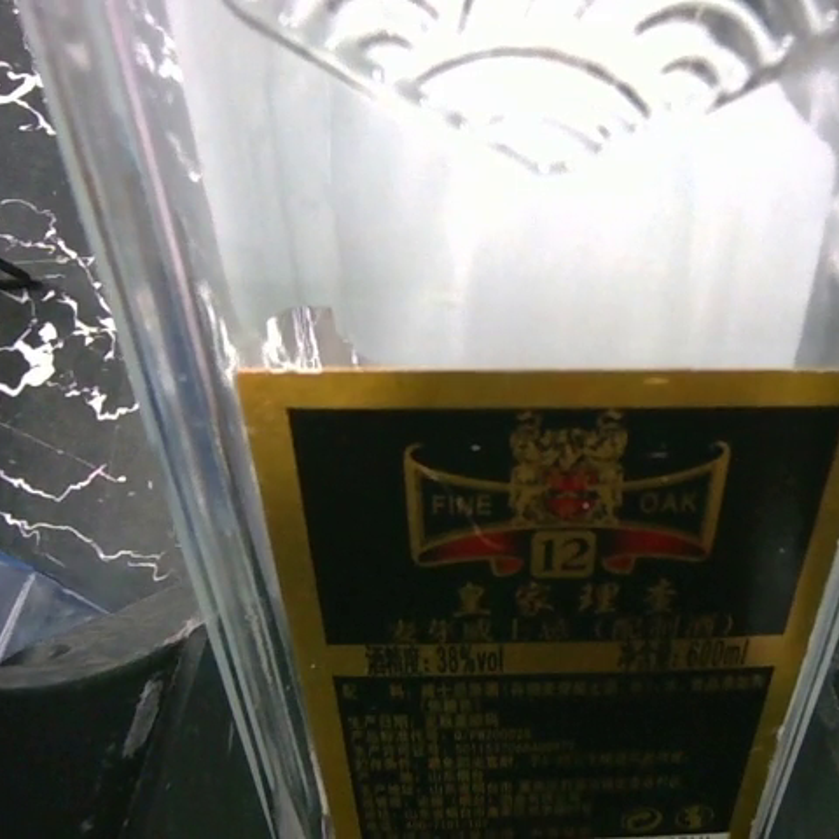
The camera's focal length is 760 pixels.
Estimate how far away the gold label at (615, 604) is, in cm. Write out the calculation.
True size ≈ 4.2 cm
Edge pixels: (285, 604), (817, 604)
Size in the image = 817 - 285 = 532 px
Distance = focal length * true size / size in the image = 760 * 4.2 / 532 = 6.0 cm
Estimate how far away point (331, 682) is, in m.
0.062
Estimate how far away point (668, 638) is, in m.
0.061
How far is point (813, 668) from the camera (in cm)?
6.3
